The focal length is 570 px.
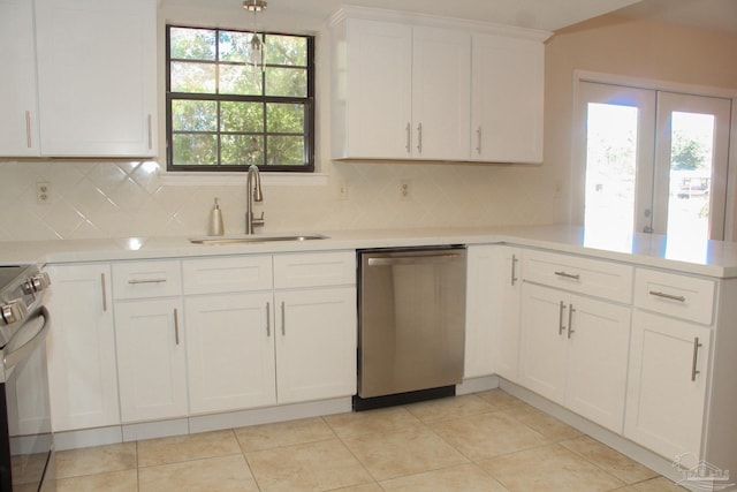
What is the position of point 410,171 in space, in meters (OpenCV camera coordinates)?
(0.26, -0.47, 3.59)

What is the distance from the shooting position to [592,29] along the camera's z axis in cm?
402

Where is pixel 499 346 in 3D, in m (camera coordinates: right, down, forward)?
(0.72, 0.55, 3.16)

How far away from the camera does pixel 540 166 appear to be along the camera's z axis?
156 inches

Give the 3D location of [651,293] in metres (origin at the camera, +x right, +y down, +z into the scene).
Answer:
(1.09, 0.18, 2.21)

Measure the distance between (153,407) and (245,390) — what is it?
1.33ft

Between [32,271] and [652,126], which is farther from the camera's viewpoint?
[652,126]

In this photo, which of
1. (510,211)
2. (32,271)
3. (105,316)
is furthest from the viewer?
(510,211)

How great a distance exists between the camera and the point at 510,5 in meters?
3.04

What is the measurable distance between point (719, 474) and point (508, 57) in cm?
242

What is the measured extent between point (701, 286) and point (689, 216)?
2.89 m

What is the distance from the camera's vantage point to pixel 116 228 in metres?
2.99

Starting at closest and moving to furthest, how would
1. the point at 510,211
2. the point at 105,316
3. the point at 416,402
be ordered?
1. the point at 105,316
2. the point at 416,402
3. the point at 510,211

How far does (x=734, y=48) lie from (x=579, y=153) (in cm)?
181

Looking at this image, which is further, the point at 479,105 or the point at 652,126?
the point at 652,126

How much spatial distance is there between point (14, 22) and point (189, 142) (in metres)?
0.96

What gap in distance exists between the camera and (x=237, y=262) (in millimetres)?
2611

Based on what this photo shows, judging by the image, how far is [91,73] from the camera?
2607 mm

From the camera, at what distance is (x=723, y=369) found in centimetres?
202

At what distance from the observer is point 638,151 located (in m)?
4.25

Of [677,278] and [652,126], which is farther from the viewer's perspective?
[652,126]

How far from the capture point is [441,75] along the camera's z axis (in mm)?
3254

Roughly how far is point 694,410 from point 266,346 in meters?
1.77
